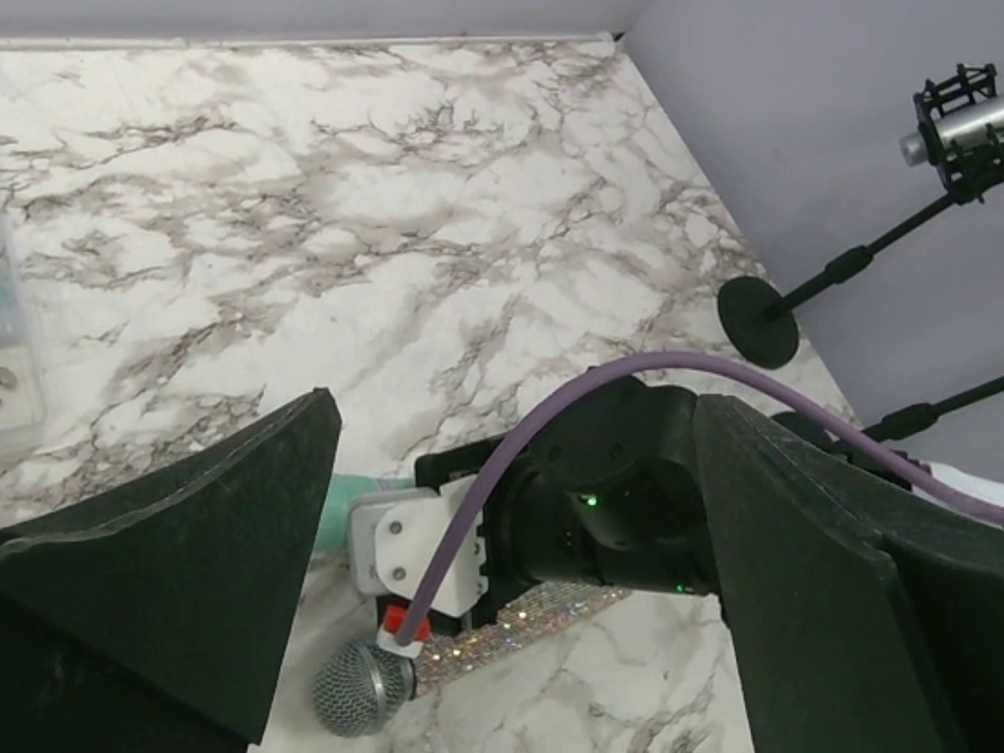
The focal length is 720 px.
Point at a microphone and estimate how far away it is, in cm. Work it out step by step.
Pixel: (361, 684)
Edge pixels: (331, 657), (390, 716)
Span in the image = sqrt((390 - 331)^2 + (716 - 657)^2) = 83 px
Physical span ≈ 4.5 cm
Distance = focal length * physical span / span in the image = 720 * 4.5 / 83 = 39.0 cm
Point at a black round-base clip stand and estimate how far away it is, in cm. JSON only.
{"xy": [758, 323], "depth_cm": 77.6}
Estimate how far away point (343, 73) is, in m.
0.630
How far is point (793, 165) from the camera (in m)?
0.831
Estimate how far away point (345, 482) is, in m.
0.430
